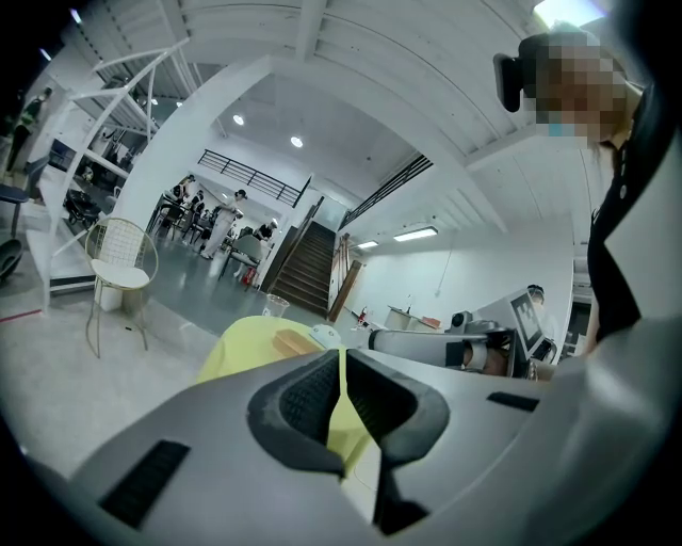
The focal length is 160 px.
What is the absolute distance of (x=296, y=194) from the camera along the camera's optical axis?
20.891 ft

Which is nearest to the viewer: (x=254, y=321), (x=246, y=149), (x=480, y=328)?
(x=480, y=328)

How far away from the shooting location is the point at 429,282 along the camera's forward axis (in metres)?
2.803

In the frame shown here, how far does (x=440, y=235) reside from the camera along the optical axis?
2.985 meters

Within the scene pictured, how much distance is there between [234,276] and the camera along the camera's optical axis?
260.6 centimetres

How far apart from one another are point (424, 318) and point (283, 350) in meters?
2.136

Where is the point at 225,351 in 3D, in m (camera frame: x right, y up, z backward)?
(-0.305, -0.206, -0.344)

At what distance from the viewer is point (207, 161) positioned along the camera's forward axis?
190.95 inches

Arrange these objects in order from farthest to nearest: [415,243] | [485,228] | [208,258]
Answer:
[415,243], [208,258], [485,228]

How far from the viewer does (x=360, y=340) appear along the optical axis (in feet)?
8.456

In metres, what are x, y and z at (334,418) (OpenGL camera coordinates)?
(-0.016, -0.333, -0.293)

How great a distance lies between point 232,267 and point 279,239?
1.106 m

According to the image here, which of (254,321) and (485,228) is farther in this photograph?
(485,228)

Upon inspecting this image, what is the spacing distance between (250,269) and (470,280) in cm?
360.9

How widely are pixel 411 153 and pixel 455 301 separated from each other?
465.3 cm

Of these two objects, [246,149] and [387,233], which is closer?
[387,233]

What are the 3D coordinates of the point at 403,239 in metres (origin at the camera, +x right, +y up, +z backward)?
(1.380, 0.756, -3.386)

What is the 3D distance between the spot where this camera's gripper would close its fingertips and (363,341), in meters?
2.503

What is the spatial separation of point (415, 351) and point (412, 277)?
349.5cm

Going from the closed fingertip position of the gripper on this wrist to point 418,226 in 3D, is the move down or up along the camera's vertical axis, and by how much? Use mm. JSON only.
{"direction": "up", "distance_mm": 1060}

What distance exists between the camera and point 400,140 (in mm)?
3840

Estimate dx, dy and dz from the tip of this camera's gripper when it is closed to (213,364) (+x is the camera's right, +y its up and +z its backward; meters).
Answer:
(-0.381, -0.213, -0.249)

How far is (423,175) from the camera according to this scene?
204.1 cm

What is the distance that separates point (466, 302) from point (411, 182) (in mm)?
2065

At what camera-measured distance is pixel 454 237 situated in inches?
103.60

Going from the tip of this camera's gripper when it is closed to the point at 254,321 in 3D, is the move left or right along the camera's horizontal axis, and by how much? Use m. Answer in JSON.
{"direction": "left", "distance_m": 0.350}

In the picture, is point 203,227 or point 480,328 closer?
point 480,328
